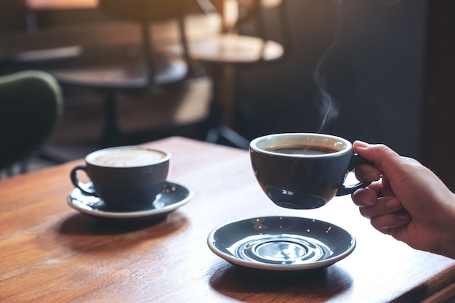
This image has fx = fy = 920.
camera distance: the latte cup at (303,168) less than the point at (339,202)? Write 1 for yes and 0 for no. 1
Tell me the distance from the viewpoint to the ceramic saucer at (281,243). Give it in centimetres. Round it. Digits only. 95
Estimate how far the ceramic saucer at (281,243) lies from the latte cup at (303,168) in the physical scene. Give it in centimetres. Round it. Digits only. 10
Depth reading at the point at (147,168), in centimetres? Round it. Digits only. 104
